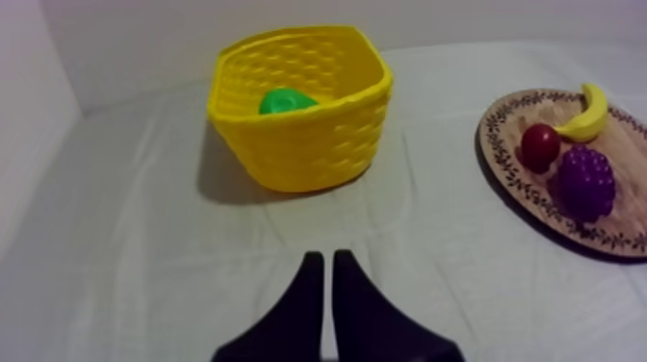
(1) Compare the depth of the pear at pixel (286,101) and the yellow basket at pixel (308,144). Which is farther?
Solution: the pear
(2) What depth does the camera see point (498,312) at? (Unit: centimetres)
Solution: approx. 27.9 cm
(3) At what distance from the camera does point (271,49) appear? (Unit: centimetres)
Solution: approx. 50.4 cm
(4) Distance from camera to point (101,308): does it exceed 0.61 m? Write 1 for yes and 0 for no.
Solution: 0
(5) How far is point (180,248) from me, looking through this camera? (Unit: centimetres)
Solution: approx. 37.1 cm
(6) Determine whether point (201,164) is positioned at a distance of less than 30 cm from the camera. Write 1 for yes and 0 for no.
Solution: 0
